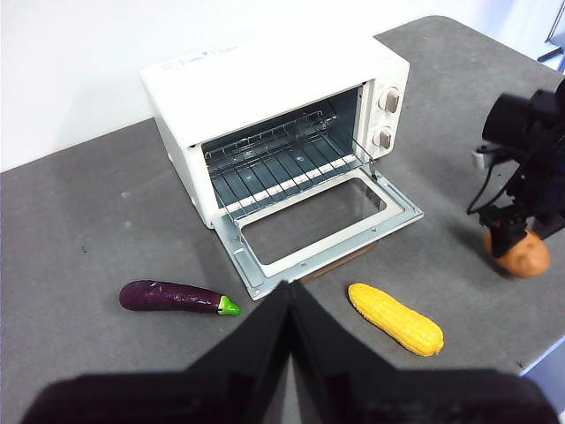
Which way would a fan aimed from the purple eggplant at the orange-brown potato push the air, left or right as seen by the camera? right
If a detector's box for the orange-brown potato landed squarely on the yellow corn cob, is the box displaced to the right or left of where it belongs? left
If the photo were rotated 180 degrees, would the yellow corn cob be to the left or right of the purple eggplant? left
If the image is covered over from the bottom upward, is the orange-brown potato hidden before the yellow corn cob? no
